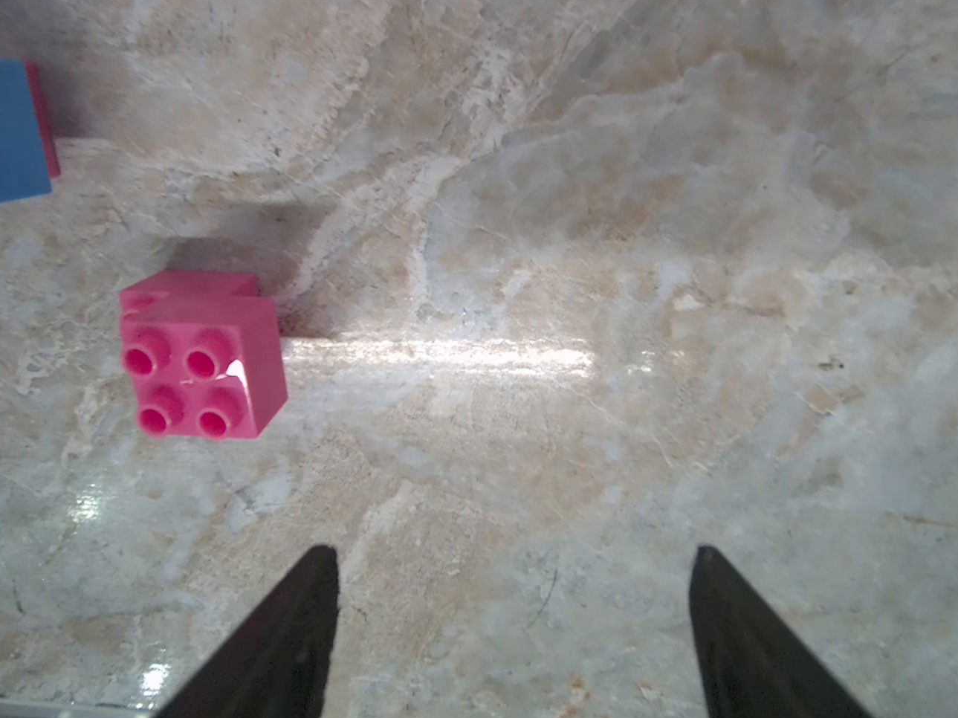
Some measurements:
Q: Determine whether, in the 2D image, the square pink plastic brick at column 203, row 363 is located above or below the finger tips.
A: above
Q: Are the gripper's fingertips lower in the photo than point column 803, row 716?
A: no
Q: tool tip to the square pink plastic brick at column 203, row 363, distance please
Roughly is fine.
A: roughly 10 centimetres
